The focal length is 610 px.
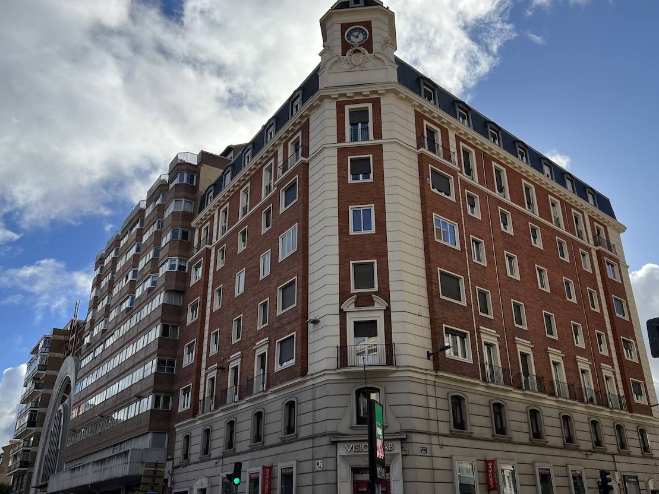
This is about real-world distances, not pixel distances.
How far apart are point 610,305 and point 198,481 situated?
31977 mm

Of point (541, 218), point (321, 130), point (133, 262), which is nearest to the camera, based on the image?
point (321, 130)

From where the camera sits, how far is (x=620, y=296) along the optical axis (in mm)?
47764

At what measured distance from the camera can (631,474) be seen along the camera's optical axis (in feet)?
127

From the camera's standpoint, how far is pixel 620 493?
37046 mm

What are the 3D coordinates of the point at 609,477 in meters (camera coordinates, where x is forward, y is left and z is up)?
(32.54, -15.12, -12.44)

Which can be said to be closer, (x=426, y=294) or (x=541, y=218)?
(x=426, y=294)

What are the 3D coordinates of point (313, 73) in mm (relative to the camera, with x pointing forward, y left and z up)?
(38708, 1016, 11032)

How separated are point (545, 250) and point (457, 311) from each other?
13176 mm

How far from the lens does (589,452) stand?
36395 millimetres

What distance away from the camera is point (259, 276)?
124 feet

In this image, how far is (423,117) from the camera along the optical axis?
122ft

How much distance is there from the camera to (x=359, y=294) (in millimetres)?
30340

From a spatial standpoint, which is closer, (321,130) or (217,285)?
(321,130)

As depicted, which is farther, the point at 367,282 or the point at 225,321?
the point at 225,321

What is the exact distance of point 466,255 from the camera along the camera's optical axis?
113 ft

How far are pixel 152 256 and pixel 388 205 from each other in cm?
3126

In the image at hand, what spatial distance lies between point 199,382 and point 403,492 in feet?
67.4

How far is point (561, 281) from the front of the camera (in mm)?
41927

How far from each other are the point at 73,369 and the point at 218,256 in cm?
4034

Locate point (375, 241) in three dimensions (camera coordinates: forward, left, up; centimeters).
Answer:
(3152, -241, 27)

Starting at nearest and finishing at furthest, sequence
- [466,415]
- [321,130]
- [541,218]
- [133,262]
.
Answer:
[466,415], [321,130], [541,218], [133,262]

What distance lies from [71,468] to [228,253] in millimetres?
34193
